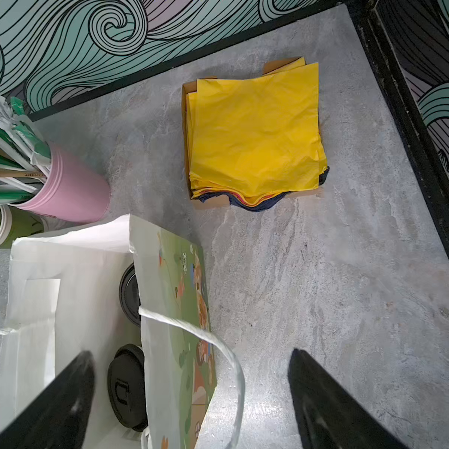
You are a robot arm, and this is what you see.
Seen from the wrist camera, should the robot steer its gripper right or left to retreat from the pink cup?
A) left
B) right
B)

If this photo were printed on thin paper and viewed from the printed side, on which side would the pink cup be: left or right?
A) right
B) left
B)

